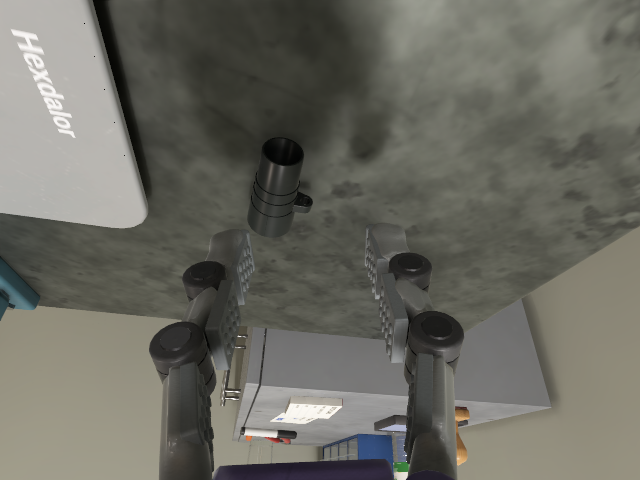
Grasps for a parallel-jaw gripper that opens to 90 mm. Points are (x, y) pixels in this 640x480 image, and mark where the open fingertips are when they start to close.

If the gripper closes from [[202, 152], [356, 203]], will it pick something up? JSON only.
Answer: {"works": true}

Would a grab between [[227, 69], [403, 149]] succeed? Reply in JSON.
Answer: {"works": false, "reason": "misses"}

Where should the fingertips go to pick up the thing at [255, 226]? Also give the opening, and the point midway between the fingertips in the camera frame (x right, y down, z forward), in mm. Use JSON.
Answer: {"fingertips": [[230, 170], [335, 192]], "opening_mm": 51, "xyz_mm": [-17, -28, 181]}

